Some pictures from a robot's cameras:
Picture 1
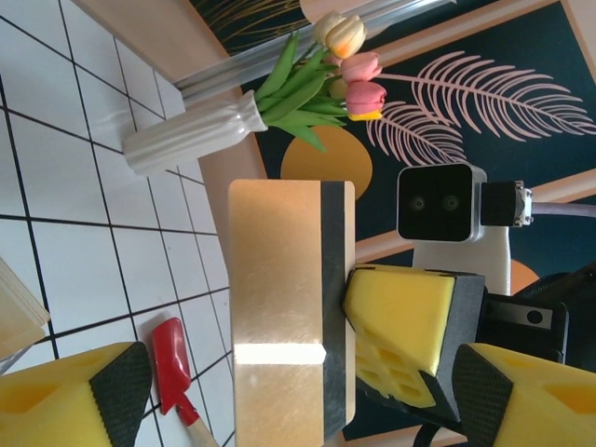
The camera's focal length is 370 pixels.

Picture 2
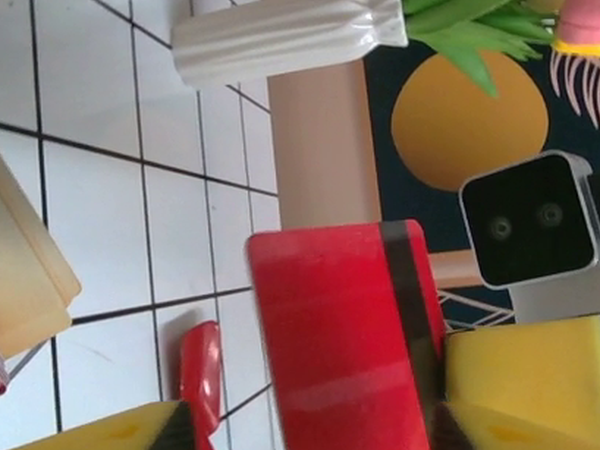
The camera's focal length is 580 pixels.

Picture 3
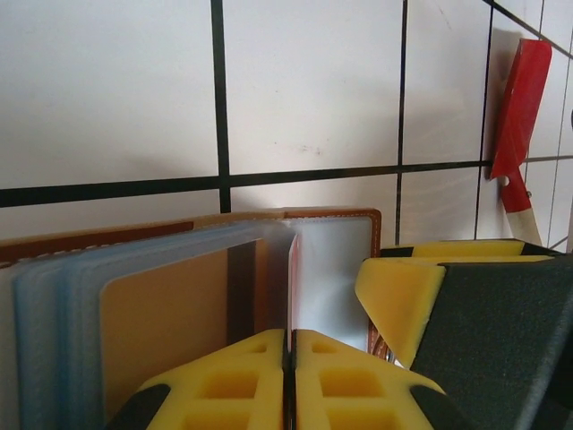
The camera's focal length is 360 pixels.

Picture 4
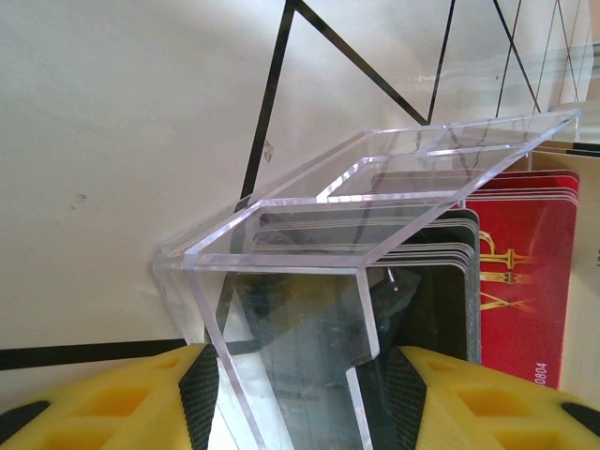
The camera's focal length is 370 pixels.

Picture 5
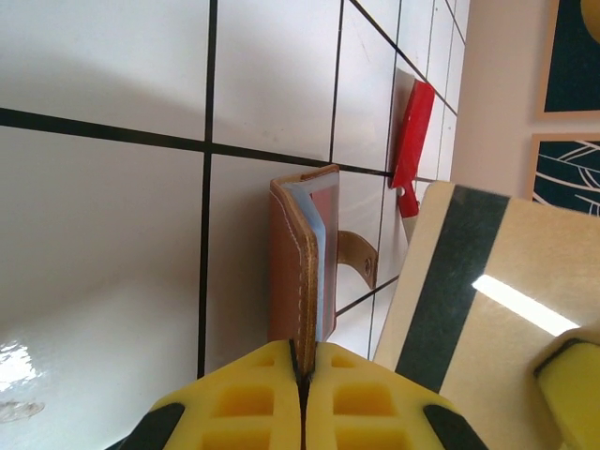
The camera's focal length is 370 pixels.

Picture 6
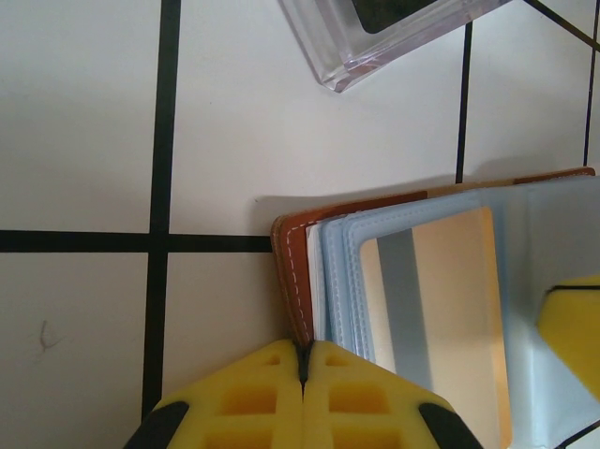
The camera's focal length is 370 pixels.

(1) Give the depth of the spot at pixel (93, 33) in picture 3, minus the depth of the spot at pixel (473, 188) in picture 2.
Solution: -12.4 centimeters
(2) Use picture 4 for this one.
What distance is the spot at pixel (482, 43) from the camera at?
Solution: around 21.7 centimeters
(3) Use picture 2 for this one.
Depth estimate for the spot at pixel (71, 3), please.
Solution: around 34.3 centimeters
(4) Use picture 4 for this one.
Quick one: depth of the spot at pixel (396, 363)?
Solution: around 8.7 centimeters
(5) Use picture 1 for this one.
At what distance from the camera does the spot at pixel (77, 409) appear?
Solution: around 6.6 centimeters
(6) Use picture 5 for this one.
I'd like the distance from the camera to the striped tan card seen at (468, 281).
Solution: around 8.7 centimeters
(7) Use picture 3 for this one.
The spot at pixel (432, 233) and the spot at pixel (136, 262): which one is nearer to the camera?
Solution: the spot at pixel (136, 262)
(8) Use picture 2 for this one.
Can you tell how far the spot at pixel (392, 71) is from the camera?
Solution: around 71.0 centimeters
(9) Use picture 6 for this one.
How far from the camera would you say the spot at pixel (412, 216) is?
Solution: around 10.0 centimeters
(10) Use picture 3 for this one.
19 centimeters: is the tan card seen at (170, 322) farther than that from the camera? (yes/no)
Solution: no
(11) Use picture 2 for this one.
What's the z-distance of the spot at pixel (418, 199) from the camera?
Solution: around 69.5 centimeters
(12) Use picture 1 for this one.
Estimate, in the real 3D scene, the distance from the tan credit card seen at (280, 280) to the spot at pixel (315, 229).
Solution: around 1.9 centimeters
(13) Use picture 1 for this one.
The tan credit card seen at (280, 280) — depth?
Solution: around 10.3 centimeters
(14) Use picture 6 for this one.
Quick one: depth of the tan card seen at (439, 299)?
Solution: around 10.7 centimeters
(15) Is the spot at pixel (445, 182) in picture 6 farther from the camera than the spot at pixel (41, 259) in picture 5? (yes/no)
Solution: yes
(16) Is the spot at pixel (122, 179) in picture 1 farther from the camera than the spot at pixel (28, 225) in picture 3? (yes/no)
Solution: yes
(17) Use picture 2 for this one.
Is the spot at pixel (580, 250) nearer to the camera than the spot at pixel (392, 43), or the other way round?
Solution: the spot at pixel (580, 250)
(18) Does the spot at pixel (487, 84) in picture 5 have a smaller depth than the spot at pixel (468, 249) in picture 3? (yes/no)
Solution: no
